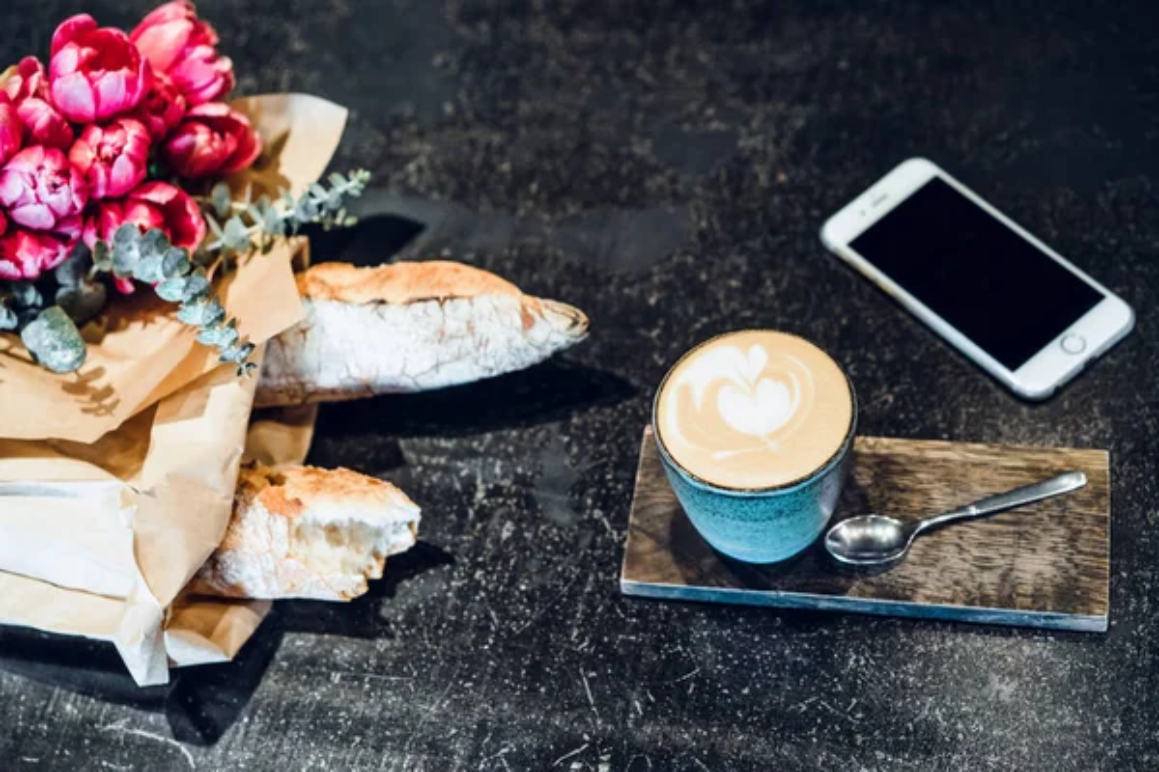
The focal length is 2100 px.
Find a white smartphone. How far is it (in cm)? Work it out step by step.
Position in the image: (976, 278)
Edges: (852, 201), (1096, 356)
Span in the image = √((1096 - 852)² + (356 - 201)²) = 289 px
Real span ≈ 13.9 cm
Distance from the camera = focal length × real span / span in the image = 2100 × 13.9 / 289 = 101.0 cm
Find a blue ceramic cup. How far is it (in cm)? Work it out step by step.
Position in the image: (763, 504)
Edges: (698, 529), (856, 423)
Span in the image = √((856 - 698)² + (529 - 423)²) = 190 px
Real span ≈ 8.0 cm
Distance from the camera = focal length × real span / span in the image = 2100 × 8.0 / 190 = 88.4 cm
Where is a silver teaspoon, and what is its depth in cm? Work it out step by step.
Position in the image: (903, 535)
Edges: (829, 552), (1084, 479)
Span in the image = √((1084 - 829)² + (552 - 479)²) = 265 px
Real span ≈ 11.7 cm
Distance from the camera = focal length × real span / span in the image = 2100 × 11.7 / 265 = 92.7 cm
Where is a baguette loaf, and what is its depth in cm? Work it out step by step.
Position in the image: (408, 330)
Edges: (265, 354), (578, 311)
Span in the image = √((578 - 265)² + (354 - 311)²) = 316 px
Real span ≈ 14.9 cm
Distance from the camera = focal length × real span / span in the image = 2100 × 14.9 / 316 = 99.0 cm
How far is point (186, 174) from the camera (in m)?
1.003
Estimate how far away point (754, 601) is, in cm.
93.5
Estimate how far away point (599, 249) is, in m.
1.084
